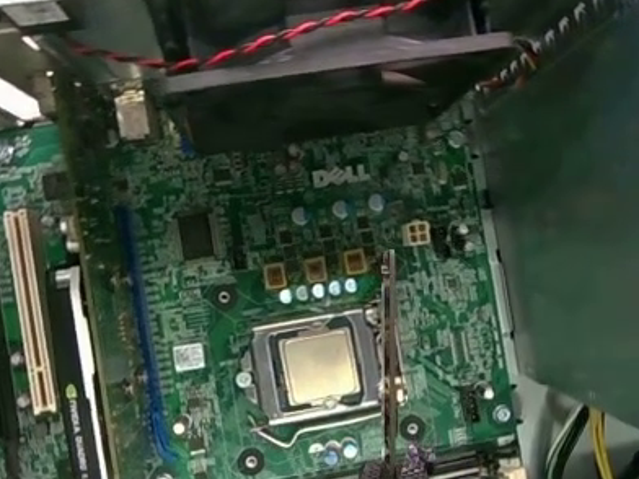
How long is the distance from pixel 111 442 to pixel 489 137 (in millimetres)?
205

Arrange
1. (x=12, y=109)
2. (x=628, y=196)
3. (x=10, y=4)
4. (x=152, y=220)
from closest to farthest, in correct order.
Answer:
(x=10, y=4) < (x=628, y=196) < (x=12, y=109) < (x=152, y=220)

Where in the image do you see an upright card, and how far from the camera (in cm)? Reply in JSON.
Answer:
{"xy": [79, 377], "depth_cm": 22.0}

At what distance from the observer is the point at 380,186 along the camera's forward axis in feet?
0.988

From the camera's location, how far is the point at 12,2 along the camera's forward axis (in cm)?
14.0

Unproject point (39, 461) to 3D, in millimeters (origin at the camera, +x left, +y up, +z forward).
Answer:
(121, -96, 285)

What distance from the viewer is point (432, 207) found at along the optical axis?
0.303 metres

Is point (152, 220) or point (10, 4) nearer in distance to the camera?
point (10, 4)

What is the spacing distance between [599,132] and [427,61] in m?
0.072

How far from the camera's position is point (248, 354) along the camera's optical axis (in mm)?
291

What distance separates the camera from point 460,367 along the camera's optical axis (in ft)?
0.986

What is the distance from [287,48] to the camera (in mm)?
155

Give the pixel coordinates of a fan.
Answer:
(323, 82)

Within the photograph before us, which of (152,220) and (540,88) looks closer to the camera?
(540,88)

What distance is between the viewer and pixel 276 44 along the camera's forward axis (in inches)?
6.03

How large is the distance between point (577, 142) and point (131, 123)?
6.89 inches

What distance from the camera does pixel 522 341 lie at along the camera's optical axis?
300mm

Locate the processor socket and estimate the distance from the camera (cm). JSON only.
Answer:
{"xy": [320, 373], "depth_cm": 29.0}

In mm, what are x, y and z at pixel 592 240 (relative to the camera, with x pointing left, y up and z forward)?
(-95, 0, 218)

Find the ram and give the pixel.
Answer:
(390, 360)

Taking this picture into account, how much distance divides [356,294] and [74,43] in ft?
0.559
